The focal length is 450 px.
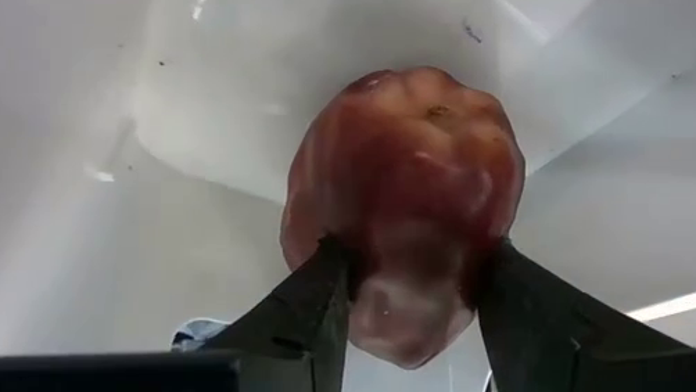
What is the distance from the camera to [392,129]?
8.6cm

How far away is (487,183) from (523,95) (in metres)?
0.056

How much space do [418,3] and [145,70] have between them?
77 millimetres

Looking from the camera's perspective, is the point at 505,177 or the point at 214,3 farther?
the point at 214,3

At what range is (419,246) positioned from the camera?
8.7cm

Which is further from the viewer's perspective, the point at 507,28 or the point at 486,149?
the point at 507,28

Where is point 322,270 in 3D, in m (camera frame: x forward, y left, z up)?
(0.086, 0.005, -0.014)

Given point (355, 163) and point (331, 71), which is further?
point (331, 71)

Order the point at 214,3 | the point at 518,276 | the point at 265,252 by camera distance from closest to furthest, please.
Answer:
the point at 518,276, the point at 214,3, the point at 265,252

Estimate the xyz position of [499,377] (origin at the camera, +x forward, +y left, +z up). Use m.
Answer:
(0.089, -0.031, -0.036)

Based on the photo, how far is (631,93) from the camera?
0.399 feet

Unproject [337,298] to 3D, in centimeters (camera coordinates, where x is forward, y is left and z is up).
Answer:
(7.8, 0.2, -1.8)

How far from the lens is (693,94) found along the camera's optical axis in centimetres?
11.4

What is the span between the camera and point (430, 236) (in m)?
0.085

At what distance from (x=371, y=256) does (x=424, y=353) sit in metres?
0.030

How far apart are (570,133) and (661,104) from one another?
2.6 cm

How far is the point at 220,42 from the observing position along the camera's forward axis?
0.119 m

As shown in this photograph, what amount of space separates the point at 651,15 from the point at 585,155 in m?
0.046

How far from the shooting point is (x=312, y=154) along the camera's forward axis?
0.098 m

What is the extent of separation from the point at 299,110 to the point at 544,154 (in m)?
0.080

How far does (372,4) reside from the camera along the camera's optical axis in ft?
0.354

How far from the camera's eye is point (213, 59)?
0.124m

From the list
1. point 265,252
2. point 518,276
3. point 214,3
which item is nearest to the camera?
point 518,276
